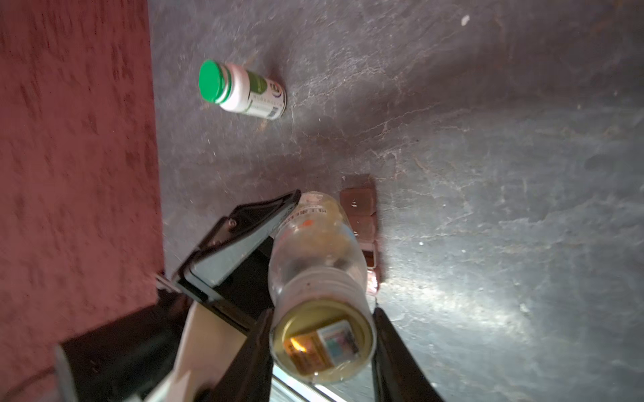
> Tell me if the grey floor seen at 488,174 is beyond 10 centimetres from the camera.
yes
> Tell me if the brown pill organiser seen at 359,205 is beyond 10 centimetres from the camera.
yes
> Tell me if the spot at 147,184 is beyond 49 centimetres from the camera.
yes
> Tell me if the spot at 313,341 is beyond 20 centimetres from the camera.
no
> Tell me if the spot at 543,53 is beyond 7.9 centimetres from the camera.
yes
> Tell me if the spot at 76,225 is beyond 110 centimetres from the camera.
no
